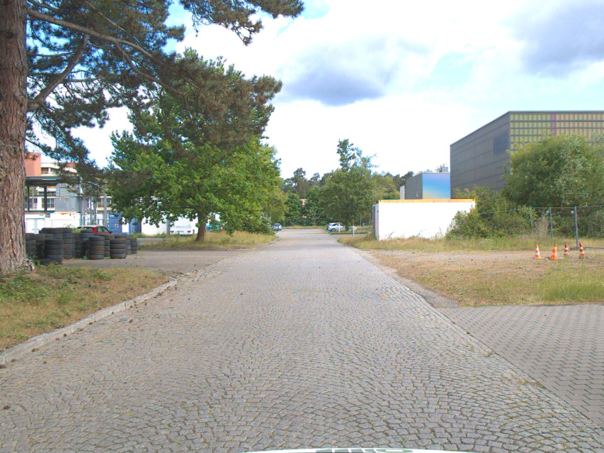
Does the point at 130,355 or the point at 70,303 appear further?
the point at 70,303

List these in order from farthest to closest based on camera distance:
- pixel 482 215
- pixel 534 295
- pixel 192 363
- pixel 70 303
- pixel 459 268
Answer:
pixel 482 215 > pixel 459 268 > pixel 534 295 > pixel 70 303 > pixel 192 363

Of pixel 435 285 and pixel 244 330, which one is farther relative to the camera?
pixel 435 285

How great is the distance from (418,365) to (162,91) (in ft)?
43.5

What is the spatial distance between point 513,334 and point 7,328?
6.86 m

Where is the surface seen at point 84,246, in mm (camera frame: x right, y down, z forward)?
(-9690, 846, 27702)

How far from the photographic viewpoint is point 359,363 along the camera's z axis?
6.63 meters

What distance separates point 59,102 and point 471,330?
1733cm

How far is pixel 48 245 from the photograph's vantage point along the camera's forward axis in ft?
76.8

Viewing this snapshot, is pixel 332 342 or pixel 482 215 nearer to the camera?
pixel 332 342

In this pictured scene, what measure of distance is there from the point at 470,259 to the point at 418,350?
17108mm

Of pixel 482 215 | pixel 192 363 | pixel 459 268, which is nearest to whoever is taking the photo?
pixel 192 363

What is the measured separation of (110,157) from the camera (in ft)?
129

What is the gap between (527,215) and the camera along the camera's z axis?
38.3 metres

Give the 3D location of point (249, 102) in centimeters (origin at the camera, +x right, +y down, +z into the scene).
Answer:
(-149, -339, 1756)

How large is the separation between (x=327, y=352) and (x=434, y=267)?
1353 cm

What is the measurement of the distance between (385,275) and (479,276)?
2718mm

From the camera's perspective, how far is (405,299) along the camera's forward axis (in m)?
11.9

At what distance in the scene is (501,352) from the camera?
286 inches

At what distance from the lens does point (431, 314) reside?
398 inches

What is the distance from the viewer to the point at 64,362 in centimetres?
721

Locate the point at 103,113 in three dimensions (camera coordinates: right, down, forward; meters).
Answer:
(-6.66, -3.61, 20.85)

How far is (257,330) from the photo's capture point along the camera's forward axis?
889 centimetres
